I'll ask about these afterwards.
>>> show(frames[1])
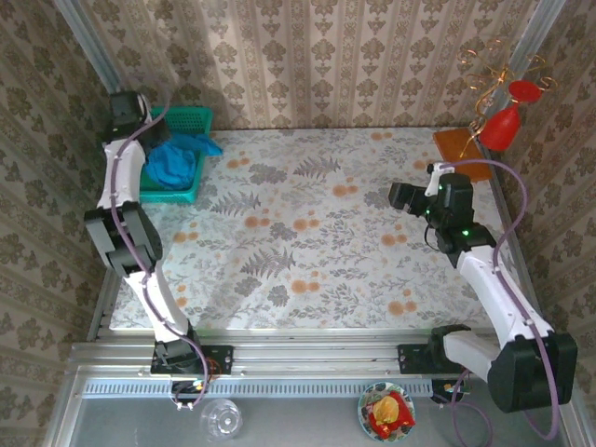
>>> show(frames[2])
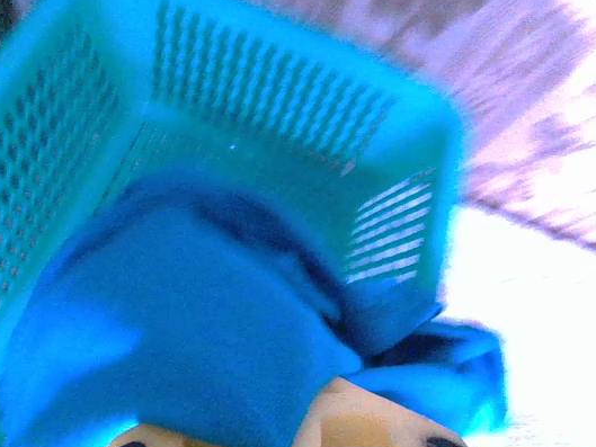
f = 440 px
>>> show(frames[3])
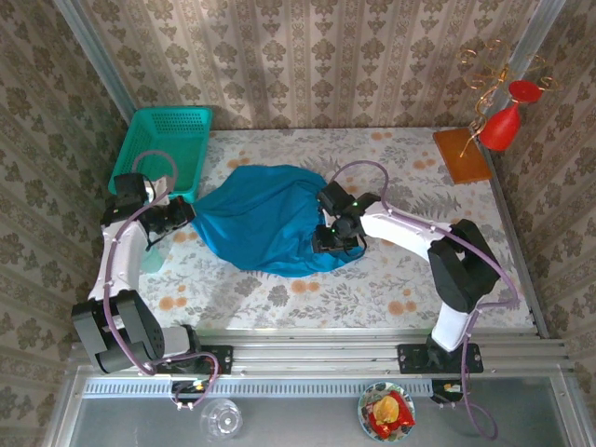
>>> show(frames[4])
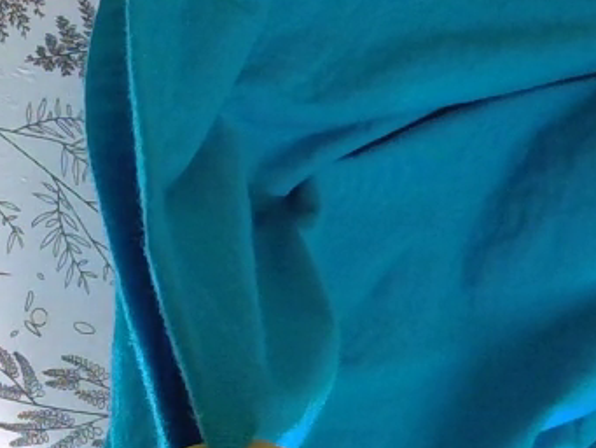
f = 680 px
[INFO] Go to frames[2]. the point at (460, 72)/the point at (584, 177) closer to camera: The point at (460, 72).
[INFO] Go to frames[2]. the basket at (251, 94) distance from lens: 31 centimeters.
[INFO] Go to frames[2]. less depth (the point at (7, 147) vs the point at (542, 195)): The point at (7, 147).
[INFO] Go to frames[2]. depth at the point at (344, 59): 28 centimeters.
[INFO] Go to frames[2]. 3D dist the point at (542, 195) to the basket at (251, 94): 26 centimeters.
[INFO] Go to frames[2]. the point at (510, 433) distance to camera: 33 centimeters.
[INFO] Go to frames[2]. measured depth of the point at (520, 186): 37 centimeters.
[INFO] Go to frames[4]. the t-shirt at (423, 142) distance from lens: 31 centimeters.
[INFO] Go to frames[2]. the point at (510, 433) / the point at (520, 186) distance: 19 centimeters.
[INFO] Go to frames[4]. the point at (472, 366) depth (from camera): 31 centimeters.
